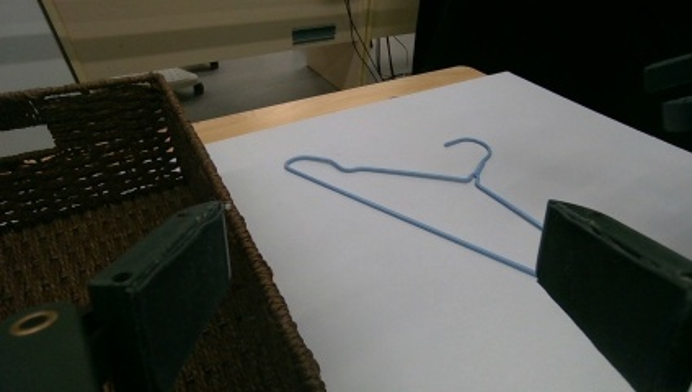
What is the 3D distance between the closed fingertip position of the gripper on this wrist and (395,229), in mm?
241

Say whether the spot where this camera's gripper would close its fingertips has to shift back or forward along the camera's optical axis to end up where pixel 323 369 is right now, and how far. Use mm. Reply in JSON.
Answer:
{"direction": "forward", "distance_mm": 130}

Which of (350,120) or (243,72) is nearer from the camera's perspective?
(350,120)

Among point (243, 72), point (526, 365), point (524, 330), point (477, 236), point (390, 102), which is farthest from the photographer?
point (243, 72)

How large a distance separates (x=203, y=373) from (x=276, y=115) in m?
0.397

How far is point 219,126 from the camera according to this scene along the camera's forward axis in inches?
20.06

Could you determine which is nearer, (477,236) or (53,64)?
(477,236)

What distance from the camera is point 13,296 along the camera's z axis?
26.4 centimetres

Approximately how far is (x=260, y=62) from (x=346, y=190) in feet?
6.678

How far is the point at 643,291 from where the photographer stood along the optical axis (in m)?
0.064

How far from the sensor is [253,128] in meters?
0.510

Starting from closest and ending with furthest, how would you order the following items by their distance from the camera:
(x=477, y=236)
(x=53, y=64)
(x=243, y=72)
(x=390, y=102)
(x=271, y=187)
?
(x=477, y=236) < (x=271, y=187) < (x=390, y=102) < (x=53, y=64) < (x=243, y=72)

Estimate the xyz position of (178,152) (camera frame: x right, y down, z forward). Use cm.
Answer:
(-15.5, -4.0, 32.6)

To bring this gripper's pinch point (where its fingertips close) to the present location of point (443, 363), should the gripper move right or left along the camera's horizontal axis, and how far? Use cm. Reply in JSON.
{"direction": "right", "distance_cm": 5.9}

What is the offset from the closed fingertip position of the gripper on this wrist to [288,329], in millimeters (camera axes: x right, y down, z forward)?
(-32, 44, 23)

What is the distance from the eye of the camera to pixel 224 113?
168.6cm

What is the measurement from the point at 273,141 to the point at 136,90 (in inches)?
6.93

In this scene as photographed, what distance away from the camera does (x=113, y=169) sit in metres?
0.331

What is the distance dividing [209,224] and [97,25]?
1.416 meters

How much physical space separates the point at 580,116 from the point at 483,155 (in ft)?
0.753

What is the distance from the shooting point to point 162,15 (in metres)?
1.214

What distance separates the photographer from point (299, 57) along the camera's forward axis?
7.483 ft

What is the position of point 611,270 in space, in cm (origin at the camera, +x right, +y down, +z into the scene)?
(5.3, 1.5, 7.1)

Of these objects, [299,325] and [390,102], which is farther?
[390,102]

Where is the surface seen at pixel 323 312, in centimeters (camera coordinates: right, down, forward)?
(-1.8, 9.1, 27.6)

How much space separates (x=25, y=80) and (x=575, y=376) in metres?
1.501

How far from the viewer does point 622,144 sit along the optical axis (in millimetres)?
499
